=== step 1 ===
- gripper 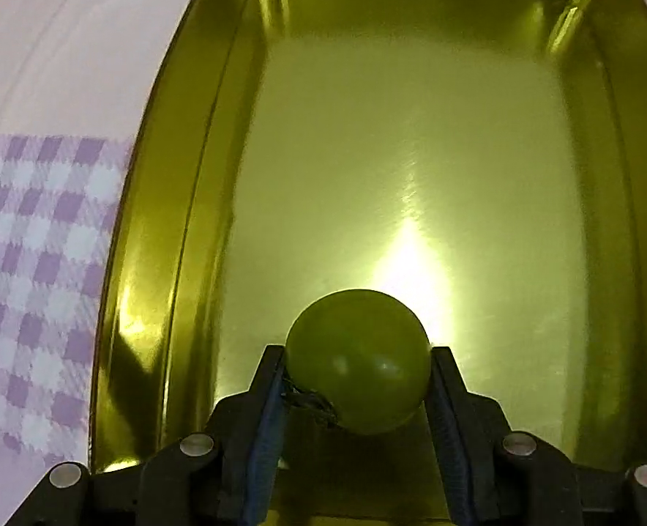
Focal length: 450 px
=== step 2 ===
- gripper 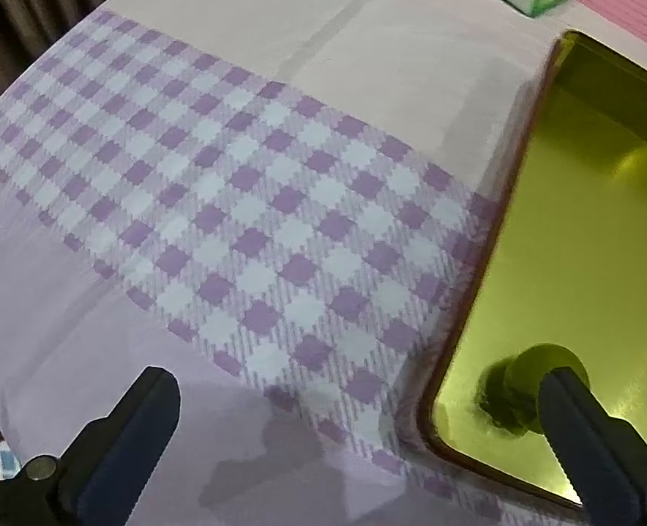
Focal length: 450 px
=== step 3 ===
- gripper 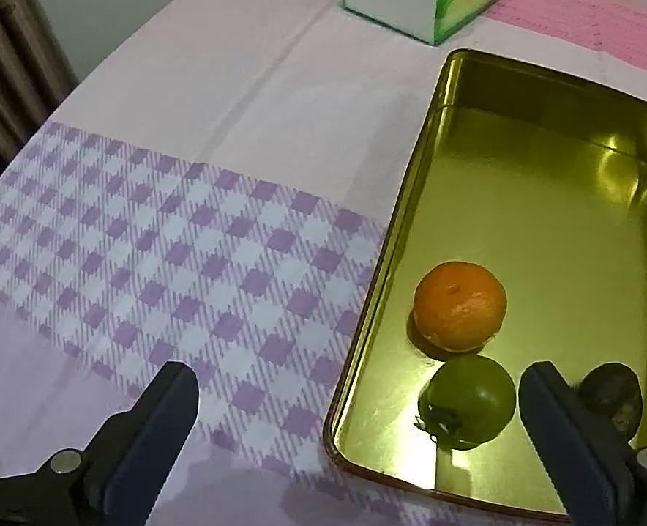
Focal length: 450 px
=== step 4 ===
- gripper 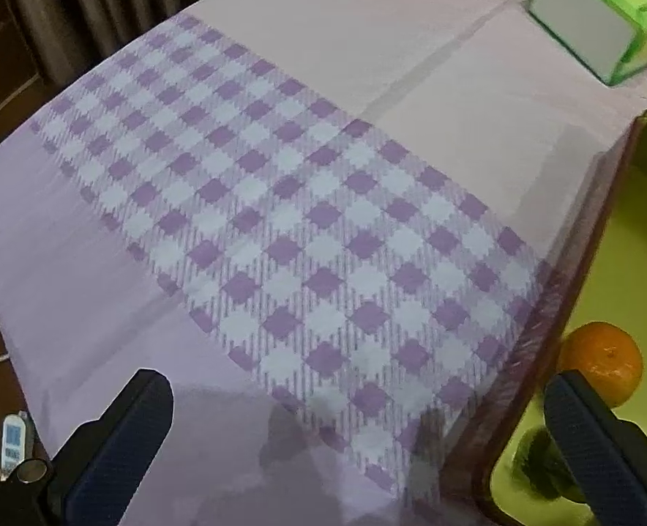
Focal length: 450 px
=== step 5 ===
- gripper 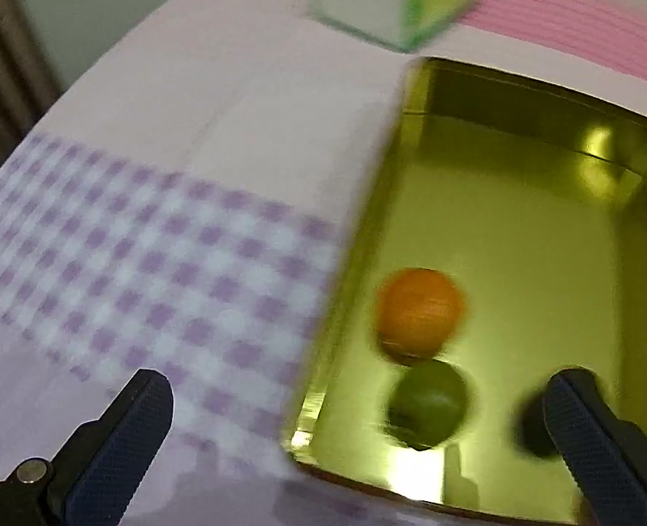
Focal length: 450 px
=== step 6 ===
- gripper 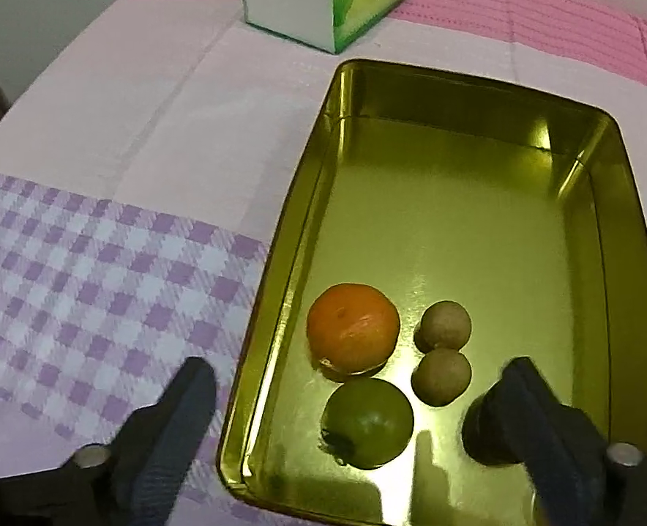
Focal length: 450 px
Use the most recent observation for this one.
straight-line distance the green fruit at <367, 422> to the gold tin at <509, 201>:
0.159 metres
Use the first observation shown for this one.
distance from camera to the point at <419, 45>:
0.175 metres
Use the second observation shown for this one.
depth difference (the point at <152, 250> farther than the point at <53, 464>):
0.129 metres
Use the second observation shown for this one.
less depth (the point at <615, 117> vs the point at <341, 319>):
The point at <341, 319>
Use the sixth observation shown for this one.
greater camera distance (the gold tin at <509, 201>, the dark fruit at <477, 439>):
The gold tin
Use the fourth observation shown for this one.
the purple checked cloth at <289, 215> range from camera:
0.215 metres
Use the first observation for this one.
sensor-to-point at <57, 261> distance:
0.162 metres
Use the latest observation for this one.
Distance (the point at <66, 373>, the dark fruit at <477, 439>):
0.207 metres
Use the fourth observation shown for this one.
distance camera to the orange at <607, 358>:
0.157 metres
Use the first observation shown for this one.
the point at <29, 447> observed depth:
0.145 metres
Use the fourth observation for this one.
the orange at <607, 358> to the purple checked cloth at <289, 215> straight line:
0.158 metres
